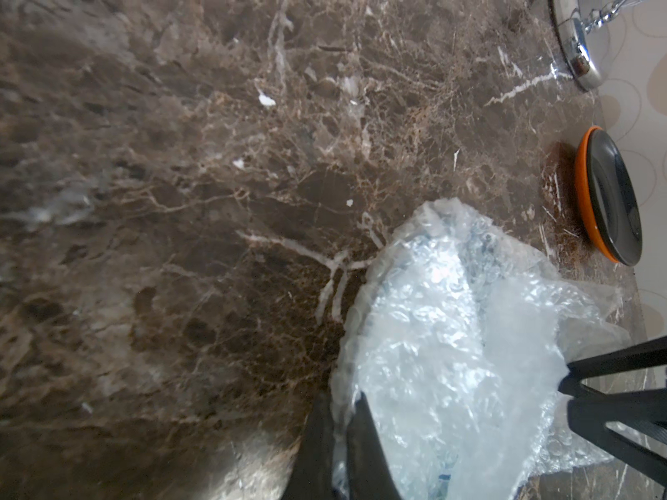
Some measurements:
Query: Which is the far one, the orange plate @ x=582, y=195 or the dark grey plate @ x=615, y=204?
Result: The dark grey plate
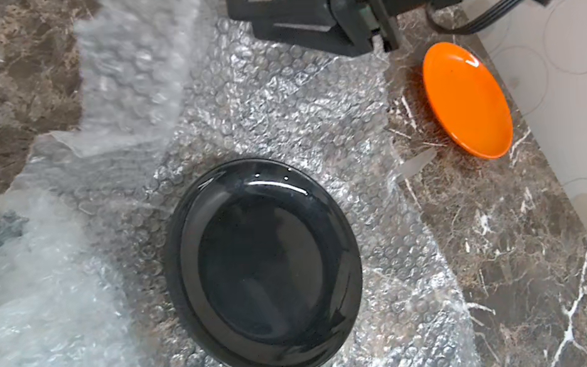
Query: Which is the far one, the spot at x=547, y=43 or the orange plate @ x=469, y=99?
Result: The spot at x=547, y=43
